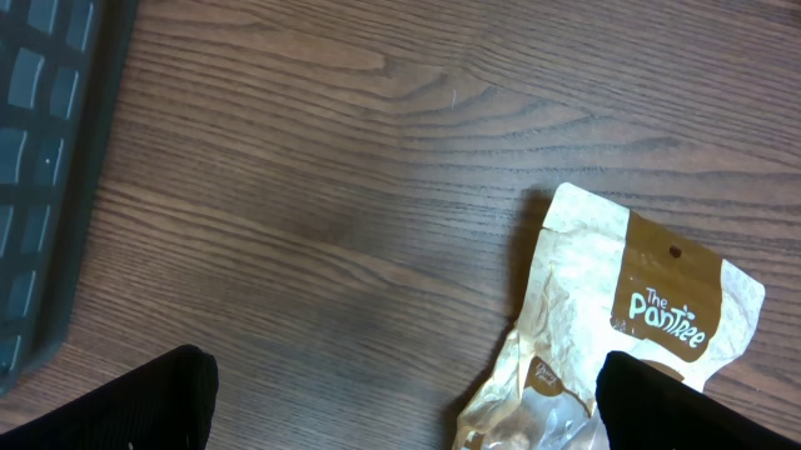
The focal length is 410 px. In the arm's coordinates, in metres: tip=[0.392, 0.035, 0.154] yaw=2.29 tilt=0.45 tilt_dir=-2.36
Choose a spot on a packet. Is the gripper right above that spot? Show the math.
Packet: at (632, 293)
Where the gripper would land: (408, 278)
Gap right in the image ≈ 0.115 m
Gap up in the image ≈ 0.001 m
Image right, in the arm's axes = (cos(yaw), sin(yaw)) = (cos(2.29), sin(2.29)) = (-0.659, 0.752)
Image up, in the arm's axes = (-sin(yaw), cos(yaw)) = (-0.752, -0.659)
Move = gap right × image right + gap up × image up = 0.115 × (-0.659, 0.752) + 0.001 × (-0.752, -0.659) = (-0.077, 0.086) m
New position = tip + move = (0.392, 0.035) + (-0.077, 0.086) = (0.315, 0.121) m
Length of the move = √((-0.077)² + 0.086²) = 0.115 m
Lined up (within 0.02 m)? 0.115 ≥ 0.02, so no
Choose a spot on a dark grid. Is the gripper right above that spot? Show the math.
Dark grid: at (26, 195)
Where the gripper would land: (408, 278)
Gap right in the image ≈ -0.188 m
Gap up in the image ≈ 0.046 m
Image right, in the arm's axes = (cos(yaw), sin(yaw)) = (cos(2.29), sin(2.29)) = (-0.659, 0.752)
Image up, in the arm's axes = (-sin(yaw), cos(yaw)) = (-0.752, -0.659)
Move = gap right × image right + gap up × image up = -0.188 × (-0.659, 0.752) + 0.046 × (-0.752, -0.659) = (0.089, -0.172) m
New position = tip + move = (0.392, 0.035) + (0.089, -0.172) = (0.481, -0.137) m
Length of the move = √(0.089² + (-0.172)²) = 0.194 m
Lined up (within 0.02 m)? 0.194 ≥ 0.02, so no
